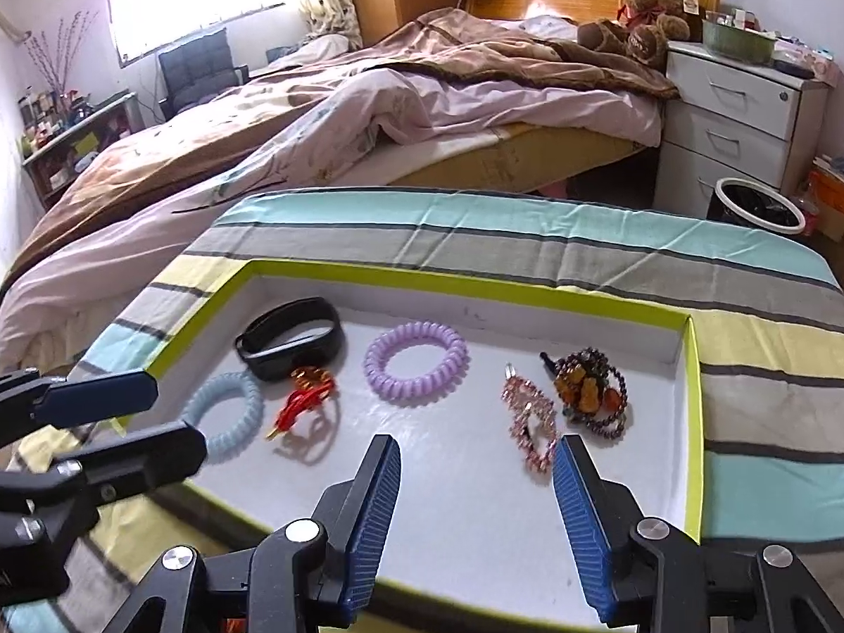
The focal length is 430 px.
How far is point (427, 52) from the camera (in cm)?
158.5
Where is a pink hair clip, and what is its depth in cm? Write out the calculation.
Location: (533, 429)
Endpoints: (511, 423), (556, 412)
Size in pixels = √((556 − 511)² + (423 − 412)²) = 46 px
Real size ≈ 2.2 cm
Distance from the camera = focal length × real size ÷ size in pixels = 430 × 2.2 ÷ 46 = 20.6 cm
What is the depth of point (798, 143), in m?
0.81
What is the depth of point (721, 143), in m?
0.94
